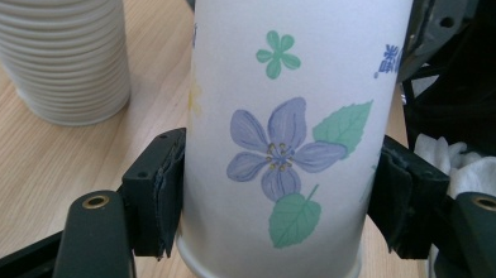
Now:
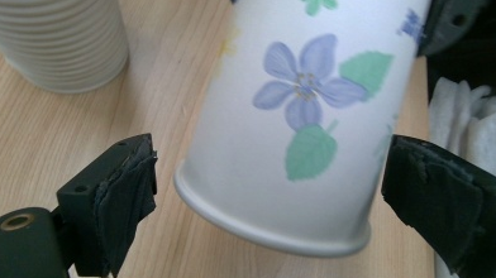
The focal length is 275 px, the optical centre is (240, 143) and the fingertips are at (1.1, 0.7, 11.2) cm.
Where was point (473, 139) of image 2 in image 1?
[455, 186]
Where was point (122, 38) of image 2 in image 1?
[125, 81]
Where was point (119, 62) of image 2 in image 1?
[120, 101]
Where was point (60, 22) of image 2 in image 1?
[71, 56]
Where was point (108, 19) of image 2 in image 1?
[114, 62]
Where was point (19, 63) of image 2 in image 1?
[27, 93]
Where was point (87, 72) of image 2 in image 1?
[90, 106]
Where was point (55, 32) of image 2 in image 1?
[65, 64]
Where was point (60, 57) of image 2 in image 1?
[64, 90]
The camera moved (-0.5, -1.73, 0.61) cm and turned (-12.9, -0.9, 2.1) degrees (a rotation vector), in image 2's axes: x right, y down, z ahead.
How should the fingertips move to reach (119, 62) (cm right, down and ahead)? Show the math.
In image 1: (120, 101)
Lens distortion: small
With the camera's turn undone = (120, 101) rotated by (12.9, 0.9, -2.1) degrees = (115, 40)
Shift in y = 40 − 62 = -22 px
Pixels from centre = 40 − 143 = -103 px
Depth = (focal length × move down − pixels from centre × move ahead) / shift = (275 × (-1.73) − (-103) × 0.61) / (-22) = (-475.75 − (-62.83)) / (-22) = -412.92 / (-22) = 18.8 cm
Right of the camera = (x − centre x) × depth / focal length = (119 − 240) × 18.8 / 275 = -8.3 cm
Down from the camera = (y − centre y) × depth / focal length = (62 − 143) × 18.8 / 275 = -5.5 cm
From the fingertips = (right, down, depth) − fingertips = (-8.3, -5.5, 18.8) − (1.1, 0.7, 11.2) = (-9.4, -6.2, 7.6) cm
Between the fingers? no
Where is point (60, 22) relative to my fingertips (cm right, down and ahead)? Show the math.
In image 1: (71, 56)
Lens distortion: small
With the camera's turn undone = (71, 56) rotated by (12.9, 0.9, -2.1) degrees = (56, -10)
Shift in y = -10 − 22 = -32 px
Pixels from centre = -10 − 143 = -153 px
Depth = (focal length × move down − pixels from centre × move ahead) / shift = (275 × (-1.73) − (-153) × 0.61) / (-32) = (-475.75 − (-93.33)) / (-32) = -382.42 / (-32) = 12.0 cm
Right of the camera ≈ -8.0 cm
Down from the camera ≈ -5.4 cm
From the fingertips = (right, down, depth) − fingertips = (-8.0, -5.4, 12.0) − (1.1, 0.7, 11.2) = (-9.1, -6.1, 0.8) cm
Between the fingers? no
